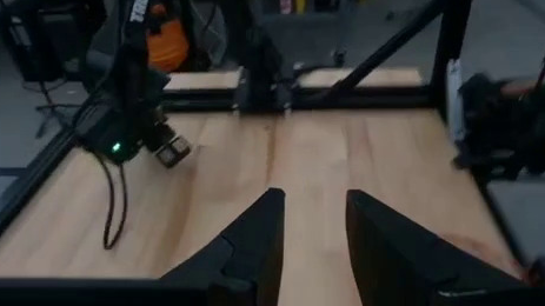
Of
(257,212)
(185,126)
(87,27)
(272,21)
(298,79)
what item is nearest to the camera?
(257,212)

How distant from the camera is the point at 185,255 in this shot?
540 millimetres

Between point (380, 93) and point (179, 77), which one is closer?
point (380, 93)

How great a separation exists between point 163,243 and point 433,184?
0.443 metres

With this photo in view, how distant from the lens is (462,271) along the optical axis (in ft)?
0.201

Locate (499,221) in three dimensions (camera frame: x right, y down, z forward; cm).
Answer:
(34.0, 10.3, 55.7)

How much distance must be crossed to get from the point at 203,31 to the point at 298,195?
9.818ft

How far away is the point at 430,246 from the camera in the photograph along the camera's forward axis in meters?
0.070

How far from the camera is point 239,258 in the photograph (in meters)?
0.066

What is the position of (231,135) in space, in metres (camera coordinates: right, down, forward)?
(-0.083, -0.035, 0.778)

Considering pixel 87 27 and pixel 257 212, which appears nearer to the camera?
pixel 257 212

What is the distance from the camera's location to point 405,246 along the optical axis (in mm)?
70

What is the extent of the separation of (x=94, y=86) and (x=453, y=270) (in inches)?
21.42

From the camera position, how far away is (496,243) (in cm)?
52.7

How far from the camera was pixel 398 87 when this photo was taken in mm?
873

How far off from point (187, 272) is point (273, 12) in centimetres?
414.6

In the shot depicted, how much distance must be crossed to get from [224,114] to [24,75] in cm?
303.9

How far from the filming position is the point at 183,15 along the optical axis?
323.7cm

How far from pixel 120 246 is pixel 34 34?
3050 mm

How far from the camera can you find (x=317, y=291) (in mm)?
484

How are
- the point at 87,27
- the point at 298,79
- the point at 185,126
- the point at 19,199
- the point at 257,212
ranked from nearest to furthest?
the point at 257,212 → the point at 19,199 → the point at 185,126 → the point at 298,79 → the point at 87,27

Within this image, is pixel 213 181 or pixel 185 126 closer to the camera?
pixel 213 181

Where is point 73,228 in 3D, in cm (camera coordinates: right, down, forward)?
(-30.5, 11.6, 59.5)
